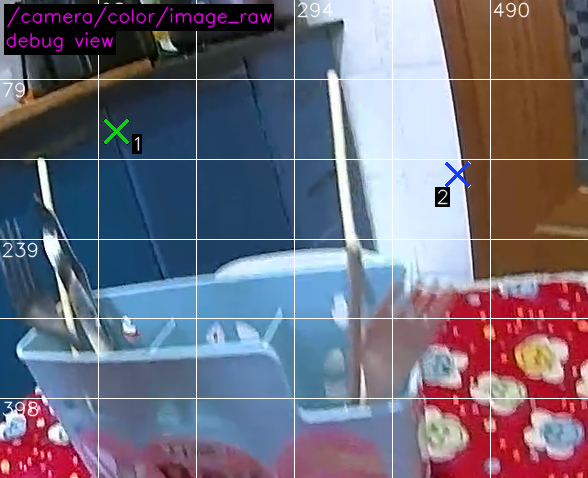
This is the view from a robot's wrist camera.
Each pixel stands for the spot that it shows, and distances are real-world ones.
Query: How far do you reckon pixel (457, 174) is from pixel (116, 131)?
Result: ~93.4 cm
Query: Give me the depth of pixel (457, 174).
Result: 147.0 cm, roughly.
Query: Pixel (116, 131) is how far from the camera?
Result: 86.6 cm from the camera.
